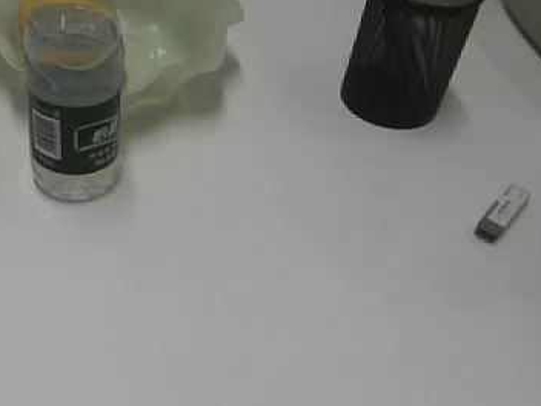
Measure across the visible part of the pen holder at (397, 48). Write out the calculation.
Actual span ≈ 7.4 cm
Opposite edges: (362, 20), (457, 60)
Span in pixels = √((457 - 362)² + (60 - 20)²) = 103 px
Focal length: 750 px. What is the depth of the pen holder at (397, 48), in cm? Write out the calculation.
Depth = focal length · actual span / span in pixels = 750 · 7.4 / 103 = 53.9 cm
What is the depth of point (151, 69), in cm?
61.9
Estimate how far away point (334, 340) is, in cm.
44.3
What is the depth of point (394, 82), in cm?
56.1
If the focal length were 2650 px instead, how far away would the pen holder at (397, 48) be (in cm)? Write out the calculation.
Depth = focal length · actual span / span in pixels = 2650 · 7.4 / 103 = 190.4 cm
